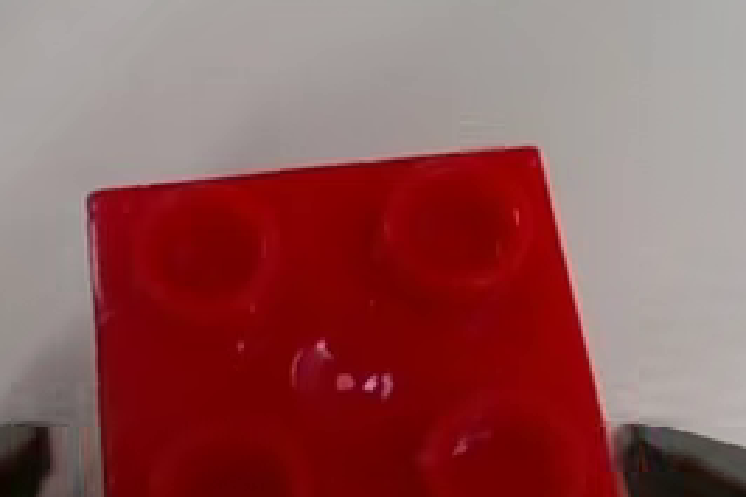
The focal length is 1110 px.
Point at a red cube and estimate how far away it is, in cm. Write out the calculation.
Location: (351, 408)
Edge pixels: (103, 451), (599, 396)
Size in pixels = √((599 - 103)² + (451 - 396)²) = 499 px
Actual size ≈ 3.4 cm
Depth = focal length × actual size / size in pixels = 1110 × 3.4 / 499 = 7.6 cm
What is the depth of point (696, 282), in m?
0.111
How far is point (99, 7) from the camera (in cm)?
12.7
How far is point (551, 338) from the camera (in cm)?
7.7
